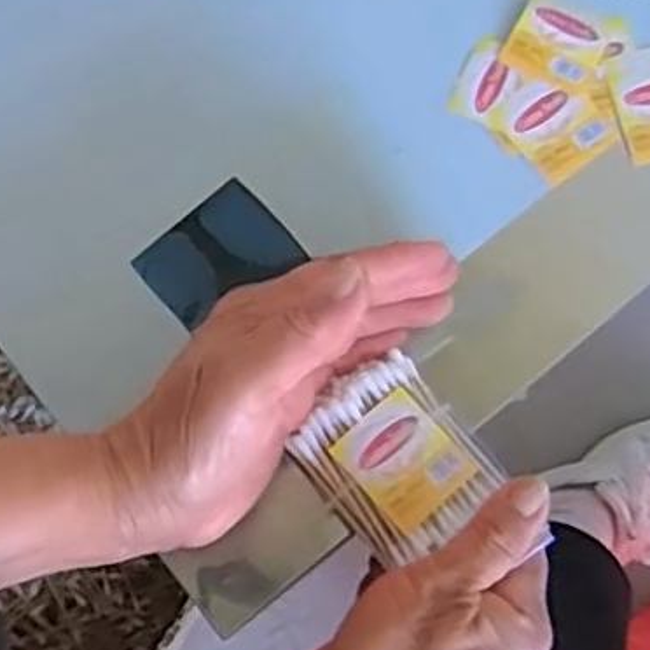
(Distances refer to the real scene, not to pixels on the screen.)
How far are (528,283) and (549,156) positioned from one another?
5.8 centimetres

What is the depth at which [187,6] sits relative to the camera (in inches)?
17.32

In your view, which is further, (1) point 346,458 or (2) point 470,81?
(2) point 470,81

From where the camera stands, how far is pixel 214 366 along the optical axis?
313mm

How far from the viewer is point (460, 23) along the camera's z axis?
0.44 meters

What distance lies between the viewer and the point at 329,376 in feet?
1.27

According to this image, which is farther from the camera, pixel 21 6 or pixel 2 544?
pixel 21 6

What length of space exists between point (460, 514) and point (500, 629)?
0.143 ft

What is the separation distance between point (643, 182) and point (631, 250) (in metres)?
0.03

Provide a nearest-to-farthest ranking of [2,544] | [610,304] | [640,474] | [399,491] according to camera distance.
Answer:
[2,544] → [399,491] → [610,304] → [640,474]

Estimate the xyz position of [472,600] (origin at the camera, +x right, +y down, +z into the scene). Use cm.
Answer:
(5.0, 9.4, 33.9)

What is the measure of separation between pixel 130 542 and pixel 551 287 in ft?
0.67

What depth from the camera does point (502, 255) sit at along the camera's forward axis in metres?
0.42

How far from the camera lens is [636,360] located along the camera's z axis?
0.86m

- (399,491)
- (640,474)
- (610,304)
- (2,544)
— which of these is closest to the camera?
(2,544)

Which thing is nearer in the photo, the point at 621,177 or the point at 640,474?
the point at 621,177

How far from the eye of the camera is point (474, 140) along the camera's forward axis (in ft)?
1.41

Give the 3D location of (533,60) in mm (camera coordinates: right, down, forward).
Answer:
(91, -116, 435)

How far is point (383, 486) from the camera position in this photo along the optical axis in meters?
0.37

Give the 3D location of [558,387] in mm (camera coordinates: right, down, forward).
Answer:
(202, 54, 868)

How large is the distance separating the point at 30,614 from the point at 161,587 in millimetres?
103

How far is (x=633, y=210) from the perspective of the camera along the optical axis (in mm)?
424

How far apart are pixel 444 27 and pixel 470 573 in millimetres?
240
